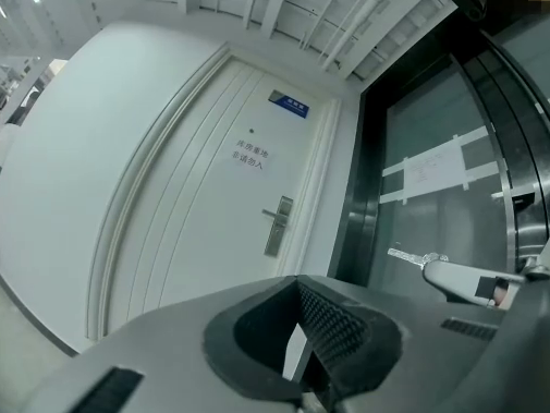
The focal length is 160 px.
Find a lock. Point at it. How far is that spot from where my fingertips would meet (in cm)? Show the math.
Where the fingertips would meet: pixel (308, 272), depth ≈ 11.0 cm
Lock: pixel (279, 226), depth ≈ 89.0 cm
Ahead = object depth - fingertip depth = 89.0 - 11.0 = 78.0 cm
Right of the fingertips ≈ -10.5 cm
Down from the fingertips ≈ 10.7 cm
Distance = √(ahead² + right² + down²) = √(78.0² + (-10.5)² + 10.7²) = 79.4 cm
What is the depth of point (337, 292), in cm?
8.2
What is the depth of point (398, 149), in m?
0.931
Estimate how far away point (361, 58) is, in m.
1.135
